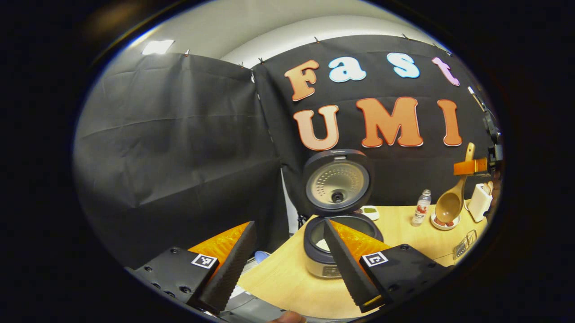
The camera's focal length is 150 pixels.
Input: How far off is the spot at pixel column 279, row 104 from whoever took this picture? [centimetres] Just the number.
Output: 106.9
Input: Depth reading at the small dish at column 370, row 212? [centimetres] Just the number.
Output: 61.1
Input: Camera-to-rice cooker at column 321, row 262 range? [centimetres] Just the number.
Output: 25.4
